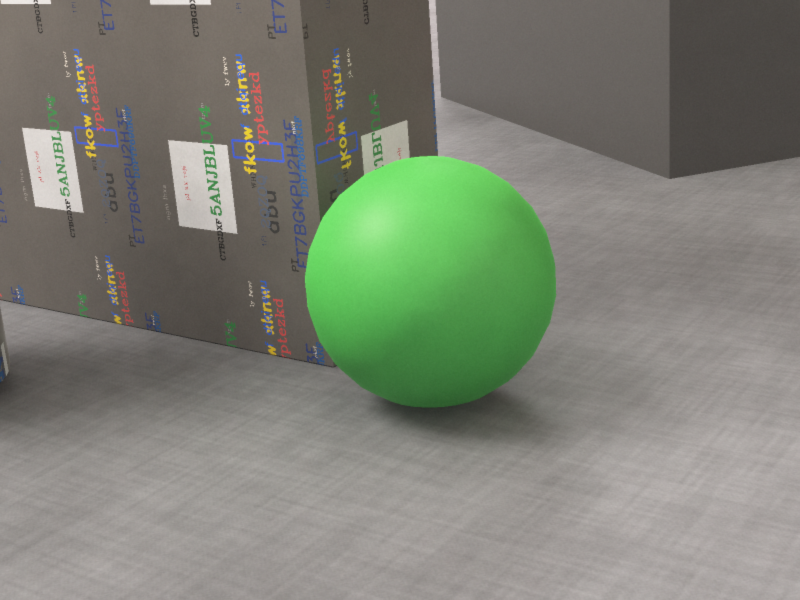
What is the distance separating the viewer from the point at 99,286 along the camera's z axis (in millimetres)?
425

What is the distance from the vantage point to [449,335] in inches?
12.18

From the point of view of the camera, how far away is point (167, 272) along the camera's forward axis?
1.325 feet

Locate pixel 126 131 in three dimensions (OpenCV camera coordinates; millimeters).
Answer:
(-85, -52, 395)

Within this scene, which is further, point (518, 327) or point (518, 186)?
point (518, 186)

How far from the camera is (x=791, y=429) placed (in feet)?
1.038

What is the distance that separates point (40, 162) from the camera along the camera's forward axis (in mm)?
423

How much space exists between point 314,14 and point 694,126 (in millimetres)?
259

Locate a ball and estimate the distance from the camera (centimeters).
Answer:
(430, 282), 30.6 centimeters

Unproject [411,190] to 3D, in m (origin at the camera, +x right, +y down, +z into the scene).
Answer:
(0.003, -0.027, 0.315)

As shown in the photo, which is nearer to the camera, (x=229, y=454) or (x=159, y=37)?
(x=229, y=454)

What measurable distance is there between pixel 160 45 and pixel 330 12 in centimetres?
5.7

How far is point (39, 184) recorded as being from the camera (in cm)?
42.7

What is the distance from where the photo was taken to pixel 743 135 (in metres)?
0.567

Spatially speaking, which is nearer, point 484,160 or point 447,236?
point 447,236

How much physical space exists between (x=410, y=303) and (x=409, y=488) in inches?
1.74

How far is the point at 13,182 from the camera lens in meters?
0.435

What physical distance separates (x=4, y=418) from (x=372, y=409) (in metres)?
0.104
